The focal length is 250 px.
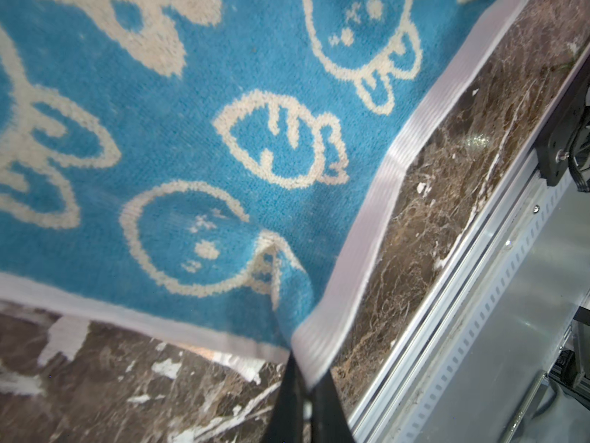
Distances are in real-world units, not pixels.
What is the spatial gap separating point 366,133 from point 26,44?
122 millimetres

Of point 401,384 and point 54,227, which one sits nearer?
point 54,227

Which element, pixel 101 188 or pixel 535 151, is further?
pixel 535 151

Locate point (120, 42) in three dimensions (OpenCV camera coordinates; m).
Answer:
(-0.053, -0.051, 0.078)

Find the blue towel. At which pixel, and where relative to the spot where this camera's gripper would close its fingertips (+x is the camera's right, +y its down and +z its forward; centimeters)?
[190, 134], offset (-4.1, -8.1, -0.2)

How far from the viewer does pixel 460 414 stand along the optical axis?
314 mm

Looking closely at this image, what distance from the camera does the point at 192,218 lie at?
3.87 inches

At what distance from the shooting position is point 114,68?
79mm

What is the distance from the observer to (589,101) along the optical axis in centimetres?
24.0

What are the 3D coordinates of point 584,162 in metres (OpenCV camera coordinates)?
(0.342, -0.065, 0.278)

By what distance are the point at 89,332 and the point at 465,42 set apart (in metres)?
0.22

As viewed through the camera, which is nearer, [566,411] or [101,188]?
[101,188]

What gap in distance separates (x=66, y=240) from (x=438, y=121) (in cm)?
18.2

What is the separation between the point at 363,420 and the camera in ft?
0.70

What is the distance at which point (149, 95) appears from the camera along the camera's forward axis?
8.4 cm

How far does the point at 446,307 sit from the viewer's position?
9.11 inches

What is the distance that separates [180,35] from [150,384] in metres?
0.14

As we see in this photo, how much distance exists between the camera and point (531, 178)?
0.25 metres
